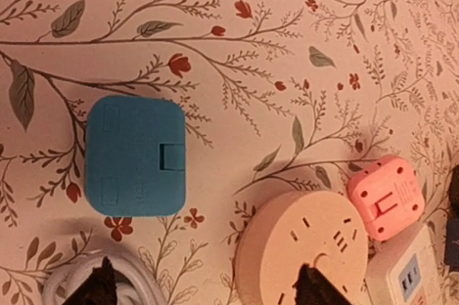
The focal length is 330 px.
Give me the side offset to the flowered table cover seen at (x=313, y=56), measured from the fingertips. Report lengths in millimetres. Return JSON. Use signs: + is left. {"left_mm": -90}
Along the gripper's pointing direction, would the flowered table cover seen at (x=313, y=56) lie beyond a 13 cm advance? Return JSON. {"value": true}
